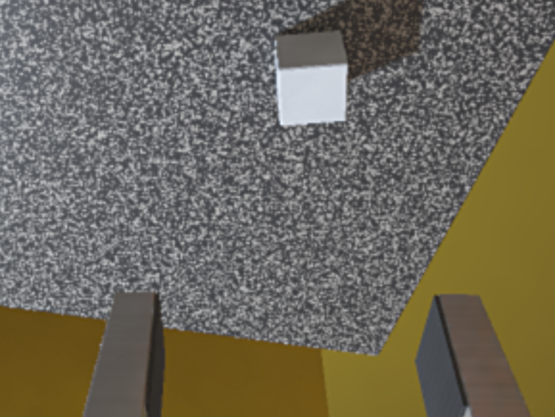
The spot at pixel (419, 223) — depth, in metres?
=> ~0.505 m
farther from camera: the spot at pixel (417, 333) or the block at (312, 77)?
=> the spot at pixel (417, 333)
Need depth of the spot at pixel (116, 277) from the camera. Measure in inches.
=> ~20.6 in
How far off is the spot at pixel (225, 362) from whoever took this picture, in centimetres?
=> ~74.2 cm
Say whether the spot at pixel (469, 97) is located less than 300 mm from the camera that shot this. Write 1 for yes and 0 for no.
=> 0
